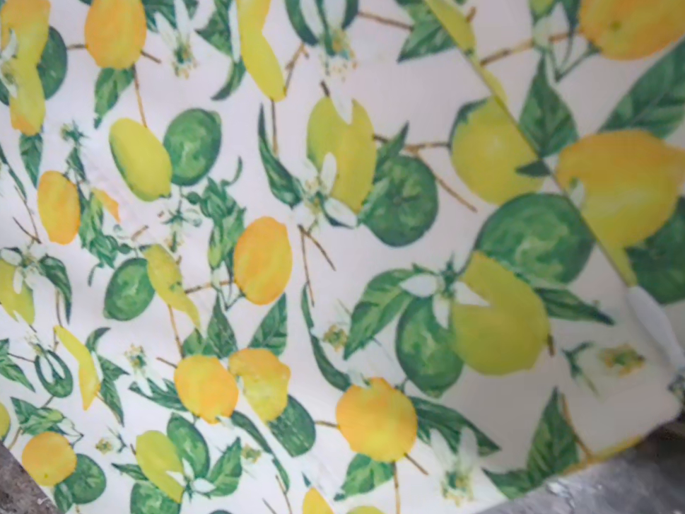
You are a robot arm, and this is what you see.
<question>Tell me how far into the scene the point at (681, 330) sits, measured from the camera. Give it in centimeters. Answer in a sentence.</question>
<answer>The z-distance from the camera to the point at (681, 330) is 10.0 centimetres.</answer>
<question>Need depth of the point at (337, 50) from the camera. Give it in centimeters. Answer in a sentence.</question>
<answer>From where the picture was taken, the point at (337, 50) is about 11.8 centimetres away.</answer>
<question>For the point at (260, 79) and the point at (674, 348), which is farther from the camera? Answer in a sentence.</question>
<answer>Comparing the point at (674, 348) and the point at (260, 79), the more distant object is the point at (260, 79).</answer>
